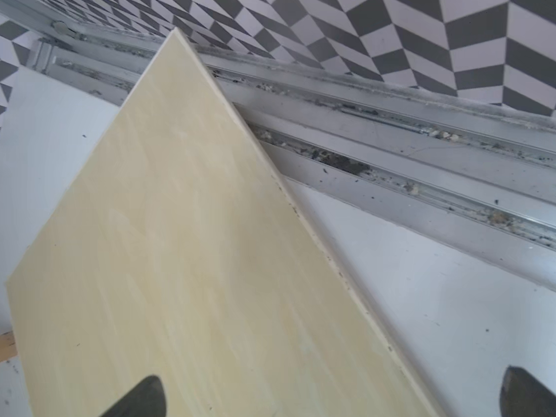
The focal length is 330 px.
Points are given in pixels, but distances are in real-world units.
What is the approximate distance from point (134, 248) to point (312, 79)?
0.566 ft

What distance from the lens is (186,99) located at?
0.235 m

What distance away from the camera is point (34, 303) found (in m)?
0.320

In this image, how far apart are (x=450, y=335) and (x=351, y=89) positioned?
152mm

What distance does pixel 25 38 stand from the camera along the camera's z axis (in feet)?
1.538

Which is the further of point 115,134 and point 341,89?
point 115,134

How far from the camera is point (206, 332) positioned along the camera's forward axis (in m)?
0.205

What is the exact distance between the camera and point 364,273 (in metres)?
0.172

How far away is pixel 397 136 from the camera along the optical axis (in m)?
0.200

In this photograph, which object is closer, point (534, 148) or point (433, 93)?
point (534, 148)

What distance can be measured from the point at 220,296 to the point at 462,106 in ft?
0.580

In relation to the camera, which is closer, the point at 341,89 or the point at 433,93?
the point at 433,93

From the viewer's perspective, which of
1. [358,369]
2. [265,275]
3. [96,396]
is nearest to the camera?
[358,369]

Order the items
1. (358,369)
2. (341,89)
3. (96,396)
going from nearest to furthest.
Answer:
(358,369) < (341,89) < (96,396)

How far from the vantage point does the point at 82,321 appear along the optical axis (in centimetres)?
27.4

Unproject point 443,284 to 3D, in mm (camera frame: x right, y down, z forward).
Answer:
(79, 33, 152)

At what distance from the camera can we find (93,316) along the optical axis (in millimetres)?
267

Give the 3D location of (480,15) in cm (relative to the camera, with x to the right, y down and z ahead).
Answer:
(7.8, -7.0, 12.0)

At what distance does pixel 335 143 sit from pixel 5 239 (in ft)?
1.328

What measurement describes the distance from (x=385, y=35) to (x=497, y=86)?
2.42 inches

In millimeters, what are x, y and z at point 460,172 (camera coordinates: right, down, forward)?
(102, -18, 176)

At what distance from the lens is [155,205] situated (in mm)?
244

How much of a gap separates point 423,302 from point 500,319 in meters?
0.032
